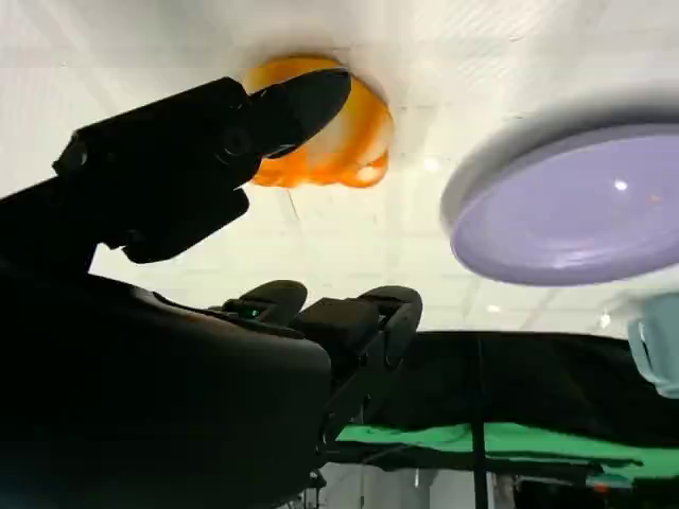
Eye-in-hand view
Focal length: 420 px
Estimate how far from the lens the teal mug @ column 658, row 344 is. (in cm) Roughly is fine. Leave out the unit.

42

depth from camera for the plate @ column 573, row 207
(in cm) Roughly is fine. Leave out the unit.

31

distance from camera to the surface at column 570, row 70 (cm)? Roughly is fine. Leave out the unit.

21

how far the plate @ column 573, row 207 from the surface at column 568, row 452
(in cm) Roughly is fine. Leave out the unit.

83

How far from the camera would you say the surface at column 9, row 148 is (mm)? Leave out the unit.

300

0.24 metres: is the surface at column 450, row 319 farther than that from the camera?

Yes.

